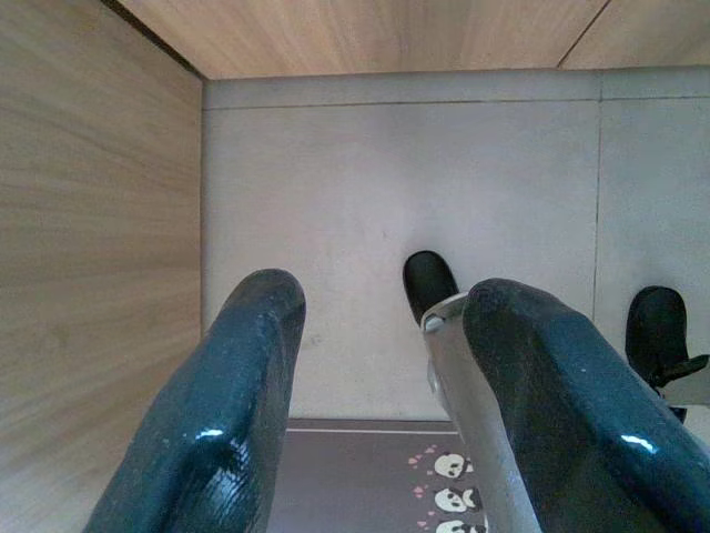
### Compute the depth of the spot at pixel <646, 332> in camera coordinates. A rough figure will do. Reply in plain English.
The z-distance from the camera to the spot at pixel <646, 332> is 60 centimeters.

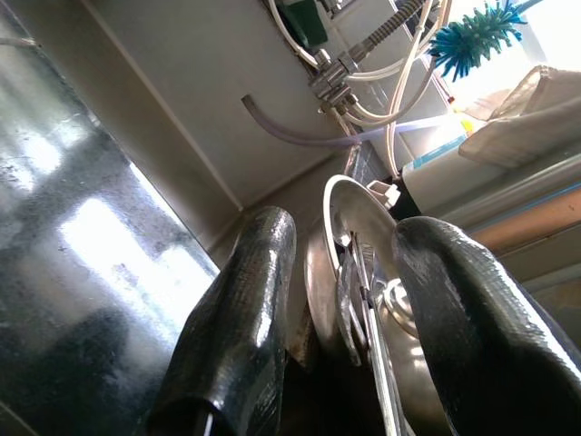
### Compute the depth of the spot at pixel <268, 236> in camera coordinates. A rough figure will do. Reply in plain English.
The z-distance from the camera to the spot at pixel <268, 236> is 8 centimeters.

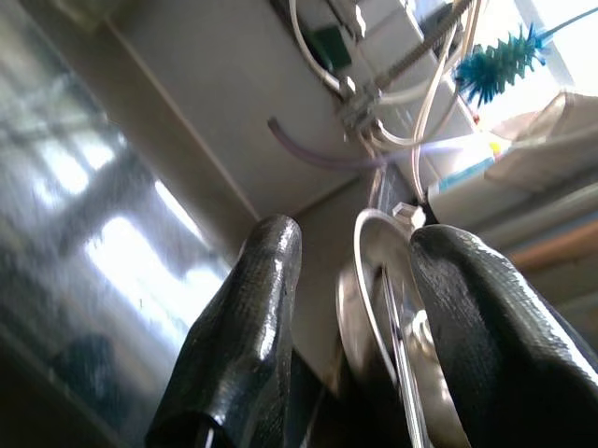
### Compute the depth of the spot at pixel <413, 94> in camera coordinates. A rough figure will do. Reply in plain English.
The z-distance from the camera to the spot at pixel <413, 94> is 50 centimeters.

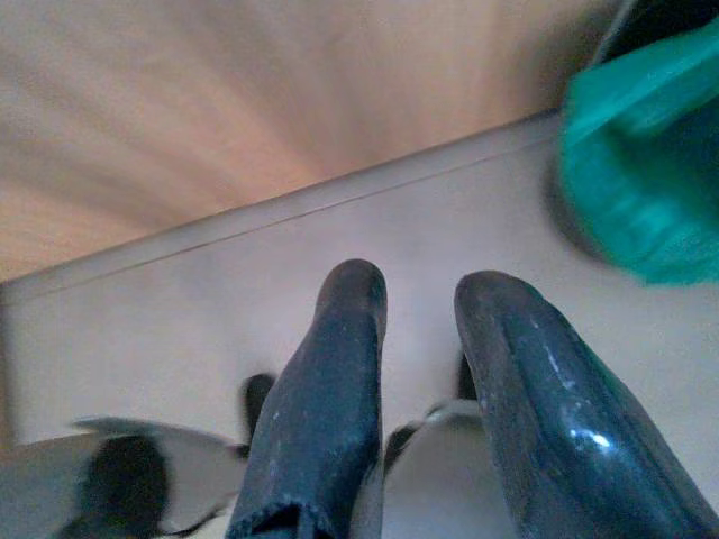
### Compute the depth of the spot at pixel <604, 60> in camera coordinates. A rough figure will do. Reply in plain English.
The z-distance from the camera to the spot at pixel <604, 60> is 45 centimeters.

